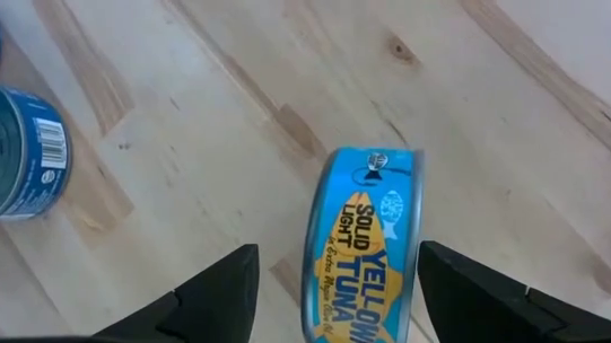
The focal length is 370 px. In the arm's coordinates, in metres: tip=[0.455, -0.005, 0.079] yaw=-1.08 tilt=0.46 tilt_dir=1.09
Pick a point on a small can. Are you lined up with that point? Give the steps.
Small can: at (363, 232)
Where the gripper would land: (348, 262)
Error right in the image ≈ 0.005 m
Error up in the image ≈ 0.009 m
Image right, in the arm's axes = (cos(yaw), sin(yaw)) = (cos(-1.08), sin(-1.08)) = (0.471, -0.882)
Image up, in the arm's axes = (-sin(yaw), cos(yaw)) = (0.882, 0.471)
Move = error right × image right + error up × image up = 0.005 × (0.471, -0.882) + 0.009 × (0.882, 0.471) = (0.010, 0.000) m
Goal = tip + move = (0.455, -0.005) + (0.010, 0.000) = (0.465, -0.005) m
Distance to move = √(0.010² + 0.000²) = 0.010 m
Lined up (within 0.02 m)? 0.010 < 0.02, so yes
